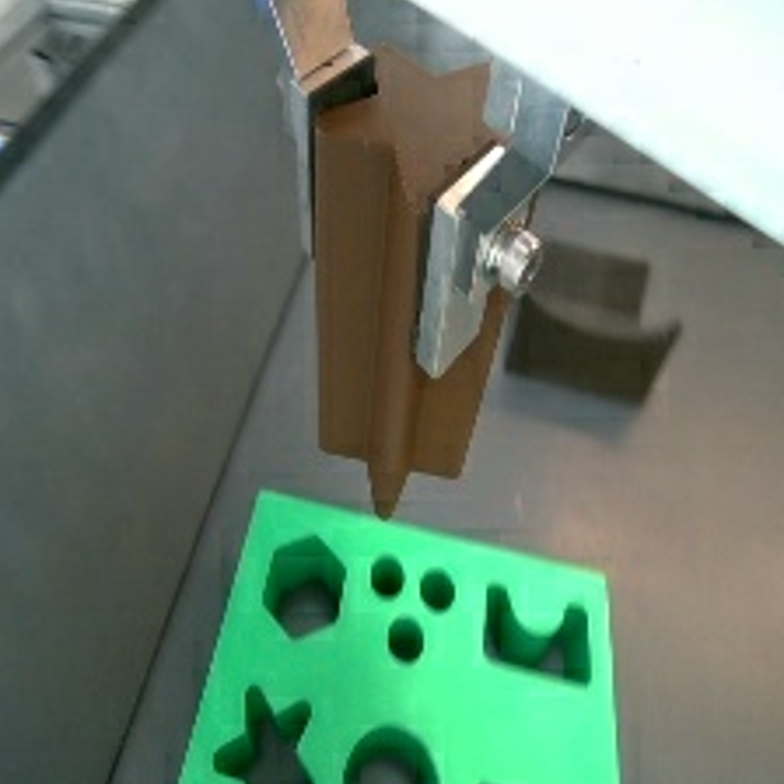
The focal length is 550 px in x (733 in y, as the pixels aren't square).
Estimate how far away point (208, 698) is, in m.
0.31
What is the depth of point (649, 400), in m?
0.47
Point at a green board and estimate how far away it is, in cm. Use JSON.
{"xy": [484, 673], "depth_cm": 31.7}
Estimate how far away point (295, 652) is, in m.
0.32
